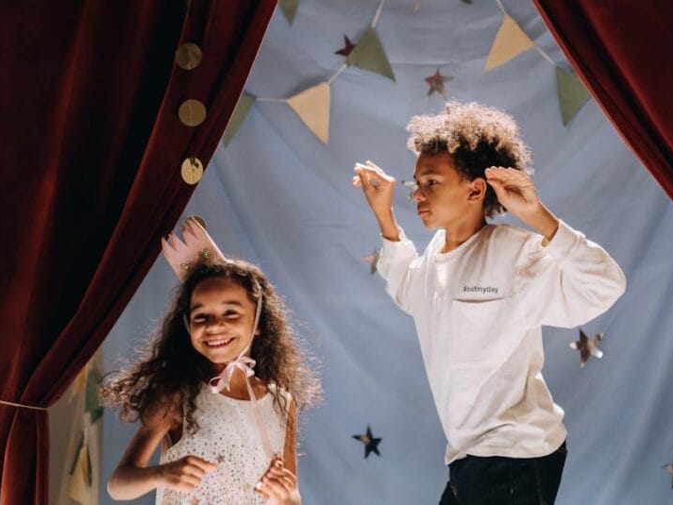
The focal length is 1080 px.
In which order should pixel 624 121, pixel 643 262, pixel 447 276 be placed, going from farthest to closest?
pixel 643 262, pixel 447 276, pixel 624 121

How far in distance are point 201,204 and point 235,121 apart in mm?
302

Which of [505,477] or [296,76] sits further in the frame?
[296,76]

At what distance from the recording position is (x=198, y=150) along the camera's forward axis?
2.52 meters

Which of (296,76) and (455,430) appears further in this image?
(296,76)

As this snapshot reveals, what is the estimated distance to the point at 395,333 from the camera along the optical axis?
369cm

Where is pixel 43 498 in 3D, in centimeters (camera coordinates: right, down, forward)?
(-66, 55, 244)

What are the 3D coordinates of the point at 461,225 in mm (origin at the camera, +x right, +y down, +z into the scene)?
(338, -74, 2919)

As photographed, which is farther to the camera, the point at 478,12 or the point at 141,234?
the point at 478,12

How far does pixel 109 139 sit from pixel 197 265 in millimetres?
423

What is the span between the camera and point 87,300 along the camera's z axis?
2.48m

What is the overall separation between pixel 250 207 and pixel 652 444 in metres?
1.54

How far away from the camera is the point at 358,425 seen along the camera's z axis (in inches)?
144

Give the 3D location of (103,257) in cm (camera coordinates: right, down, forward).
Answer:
(-53, 1, 249)

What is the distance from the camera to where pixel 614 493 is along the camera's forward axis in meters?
3.51

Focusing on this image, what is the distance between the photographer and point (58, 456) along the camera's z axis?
9.78 ft

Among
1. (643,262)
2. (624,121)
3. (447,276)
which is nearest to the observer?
(624,121)

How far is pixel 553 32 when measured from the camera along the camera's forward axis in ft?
8.08

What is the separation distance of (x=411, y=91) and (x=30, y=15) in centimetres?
146

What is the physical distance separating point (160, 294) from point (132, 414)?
41 cm

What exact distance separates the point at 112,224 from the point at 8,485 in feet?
2.08

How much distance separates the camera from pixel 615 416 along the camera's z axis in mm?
3545

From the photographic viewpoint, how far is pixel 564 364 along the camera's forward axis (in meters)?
3.59
